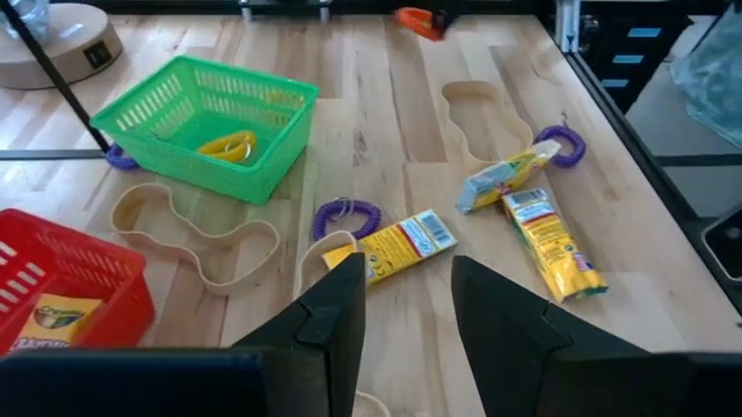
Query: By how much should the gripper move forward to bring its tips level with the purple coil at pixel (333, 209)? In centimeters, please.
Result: About 19.5 centimeters.
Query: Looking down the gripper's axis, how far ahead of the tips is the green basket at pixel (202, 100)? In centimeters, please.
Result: Something like 29.8 centimeters.
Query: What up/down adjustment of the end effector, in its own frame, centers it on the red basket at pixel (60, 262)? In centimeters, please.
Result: For the arm to point straight at the red basket at pixel (60, 262), its up/down shift in the gripper's frame is 6.5 centimeters down.
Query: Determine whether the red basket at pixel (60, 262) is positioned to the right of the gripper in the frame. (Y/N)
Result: N
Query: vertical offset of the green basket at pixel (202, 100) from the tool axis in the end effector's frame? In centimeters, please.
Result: The up/down move of the end effector in its own frame that lines it up with the green basket at pixel (202, 100) is 3.2 centimeters up.
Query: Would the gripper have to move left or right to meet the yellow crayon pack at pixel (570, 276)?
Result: right
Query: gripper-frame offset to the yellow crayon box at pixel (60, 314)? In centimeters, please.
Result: The hand-frame displacement from the fingertips to the yellow crayon box at pixel (60, 314) is 20.7 centimeters to the left, 8.5 centimeters down and 10.0 centimeters forward.
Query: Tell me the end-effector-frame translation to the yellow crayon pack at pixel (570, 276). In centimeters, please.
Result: Move 12.4 centimeters to the right, 7.3 centimeters down and 12.9 centimeters forward.
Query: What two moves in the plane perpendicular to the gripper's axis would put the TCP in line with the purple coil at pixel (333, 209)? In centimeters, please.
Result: In the tool frame, pointing the fingers straight at the purple coil at pixel (333, 209) calls for a shift of 4.4 centimeters to the left and 4.8 centimeters down.
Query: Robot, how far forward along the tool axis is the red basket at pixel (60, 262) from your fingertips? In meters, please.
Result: Approximately 0.131 meters.
